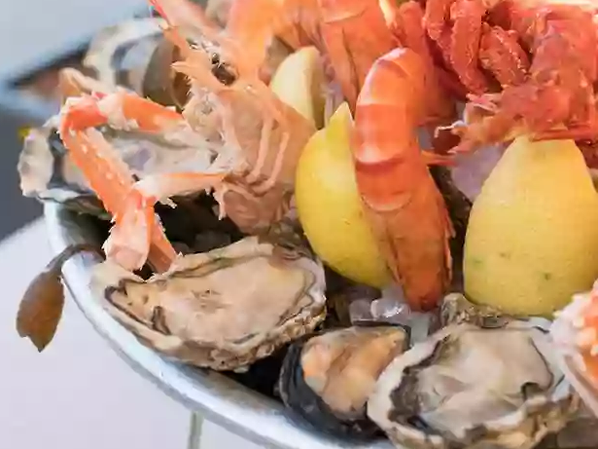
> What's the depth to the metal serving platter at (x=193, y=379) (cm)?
Approximately 67.8 cm
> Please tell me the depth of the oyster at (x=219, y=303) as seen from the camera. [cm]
Approximately 70.2 cm
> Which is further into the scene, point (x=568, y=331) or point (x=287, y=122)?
Point (x=287, y=122)
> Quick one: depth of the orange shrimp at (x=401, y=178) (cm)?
Approximately 69.9 cm
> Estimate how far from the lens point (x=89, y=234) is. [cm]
Approximately 78.3 cm
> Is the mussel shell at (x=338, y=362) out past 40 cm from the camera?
Yes
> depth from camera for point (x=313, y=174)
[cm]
Approximately 73.5 cm
